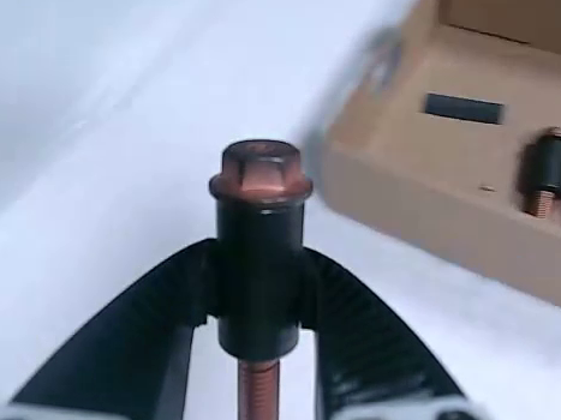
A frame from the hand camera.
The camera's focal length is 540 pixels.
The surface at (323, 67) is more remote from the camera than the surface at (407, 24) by 2.5 in.
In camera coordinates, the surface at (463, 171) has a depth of 13.4 in.
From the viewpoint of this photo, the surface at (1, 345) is 12.4 in away.
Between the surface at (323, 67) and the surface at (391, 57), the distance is 3.1 in.
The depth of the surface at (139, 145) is 15.1 in.
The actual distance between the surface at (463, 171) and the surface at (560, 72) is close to 4.3 in.
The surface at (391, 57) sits 13.1 in from the camera.
